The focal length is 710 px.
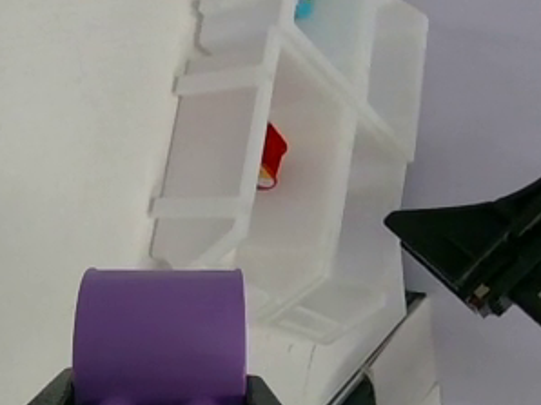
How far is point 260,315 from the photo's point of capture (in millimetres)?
549

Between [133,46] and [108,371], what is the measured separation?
383 mm

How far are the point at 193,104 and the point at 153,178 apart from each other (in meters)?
0.06

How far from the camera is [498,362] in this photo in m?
0.91

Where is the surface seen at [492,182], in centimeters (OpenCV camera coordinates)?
(24.7, -2.0, 83.5)

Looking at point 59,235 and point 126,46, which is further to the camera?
point 126,46

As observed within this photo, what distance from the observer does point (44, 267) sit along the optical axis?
407mm

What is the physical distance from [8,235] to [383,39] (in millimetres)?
441

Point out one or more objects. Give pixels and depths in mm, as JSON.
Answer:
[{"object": "purple lego", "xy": [158, 404], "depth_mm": 120}, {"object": "tray", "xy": [213, 149], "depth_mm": 479}]

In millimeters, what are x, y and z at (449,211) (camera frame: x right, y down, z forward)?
(125, 8, 521)

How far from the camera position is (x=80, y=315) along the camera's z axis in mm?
123

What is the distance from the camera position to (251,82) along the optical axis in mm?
473

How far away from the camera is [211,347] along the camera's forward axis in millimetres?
122

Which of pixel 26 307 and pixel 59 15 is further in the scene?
pixel 59 15

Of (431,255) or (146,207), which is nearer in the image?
(146,207)

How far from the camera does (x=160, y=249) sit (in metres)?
0.48

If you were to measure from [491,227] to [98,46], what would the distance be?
0.943 ft

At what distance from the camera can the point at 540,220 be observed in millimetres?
495
